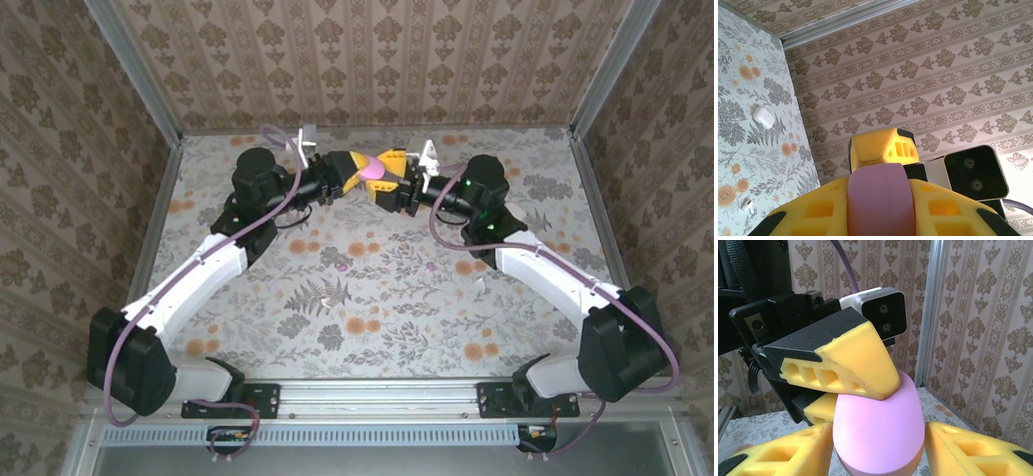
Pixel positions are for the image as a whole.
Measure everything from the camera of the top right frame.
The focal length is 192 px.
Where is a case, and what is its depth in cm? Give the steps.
Pixel: (878, 196)
Edge pixels: (847, 199), (912, 199)
Span in pixels = 912 - 847 = 65 px
Physical span: about 2.3 cm
Depth = focal length * physical span / span in pixels = 192 * 2.3 / 65 = 6.8 cm
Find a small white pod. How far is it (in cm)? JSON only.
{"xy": [764, 117], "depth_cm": 49.5}
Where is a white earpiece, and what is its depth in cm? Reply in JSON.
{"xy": [748, 205], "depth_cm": 40.1}
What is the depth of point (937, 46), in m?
0.69
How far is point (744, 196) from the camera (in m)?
0.40
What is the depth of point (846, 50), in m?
0.74
